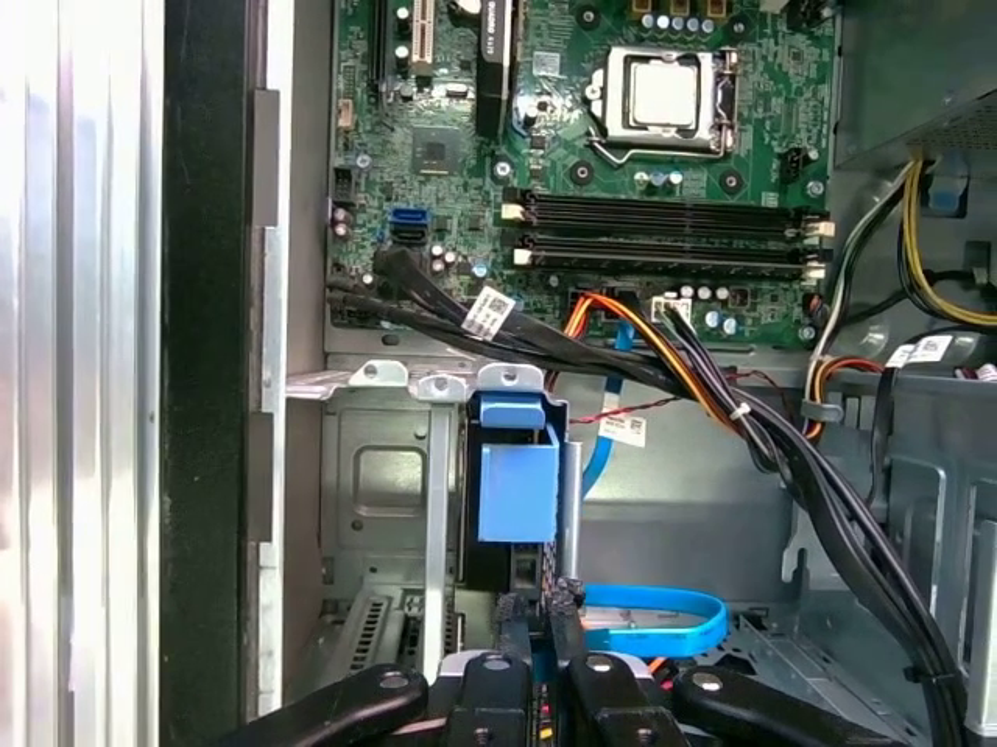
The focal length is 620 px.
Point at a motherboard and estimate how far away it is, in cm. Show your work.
Location: (558, 148)
Endpoints: (331, 170), (826, 174)
Span in the image = sqrt((826 - 331)^2 + (174 - 170)^2) = 495 px
True span ≈ 24.4 cm
Distance = focal length * true span / span in the image = 620 * 24.4 / 495 = 30.6 cm
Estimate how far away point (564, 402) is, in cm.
17.5
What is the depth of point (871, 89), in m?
0.290
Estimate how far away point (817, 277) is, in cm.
28.9
